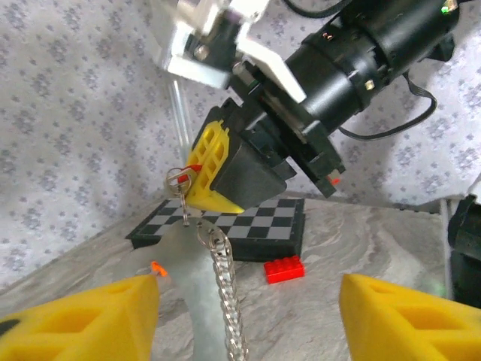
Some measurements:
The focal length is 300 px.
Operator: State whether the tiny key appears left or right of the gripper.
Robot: left
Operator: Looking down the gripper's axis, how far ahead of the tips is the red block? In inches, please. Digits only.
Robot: 12.3
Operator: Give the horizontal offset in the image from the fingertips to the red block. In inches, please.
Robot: right by 2.4
